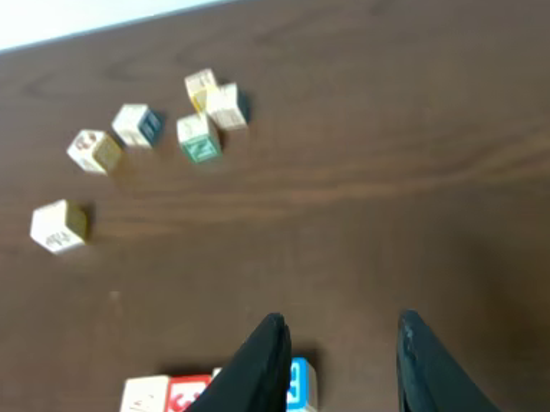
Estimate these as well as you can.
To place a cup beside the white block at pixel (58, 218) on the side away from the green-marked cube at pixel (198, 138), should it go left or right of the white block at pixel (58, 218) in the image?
Left.
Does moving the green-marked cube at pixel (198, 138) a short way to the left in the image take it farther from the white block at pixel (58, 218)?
No.
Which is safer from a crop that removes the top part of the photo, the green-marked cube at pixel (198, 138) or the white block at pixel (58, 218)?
The white block.
